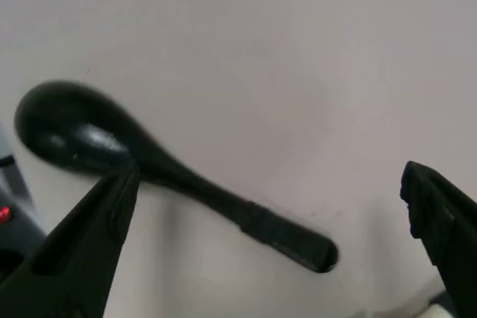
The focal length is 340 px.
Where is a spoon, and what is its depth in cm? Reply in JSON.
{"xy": [81, 138], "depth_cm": 14.4}
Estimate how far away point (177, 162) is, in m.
0.151
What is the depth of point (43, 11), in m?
0.169
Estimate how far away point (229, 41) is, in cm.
18.9
